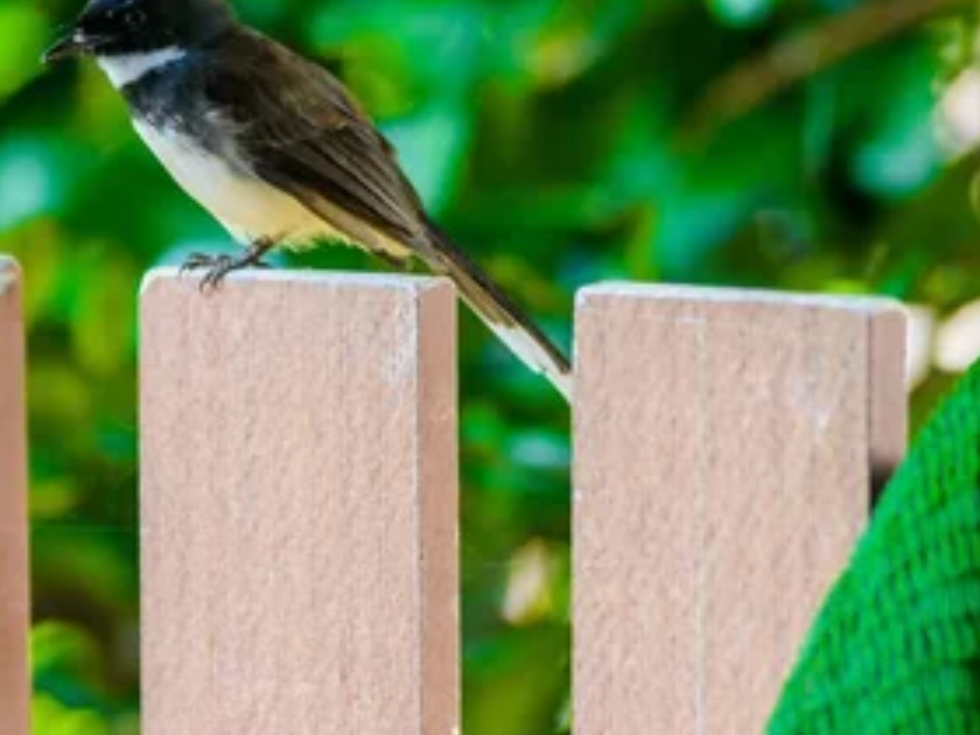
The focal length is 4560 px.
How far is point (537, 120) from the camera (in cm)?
98.0
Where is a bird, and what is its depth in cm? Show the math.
Location: (274, 141)
Edge pixels: (92, 1), (568, 379)
Span in pixels = √((568 − 92)² + (379 − 1)²) = 608 px
Physical span ≈ 15.5 cm
Distance = focal length × physical span / span in pixels = 4560 × 15.5 / 608 = 116.2 cm
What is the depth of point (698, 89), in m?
0.962
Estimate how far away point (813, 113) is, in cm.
94.1
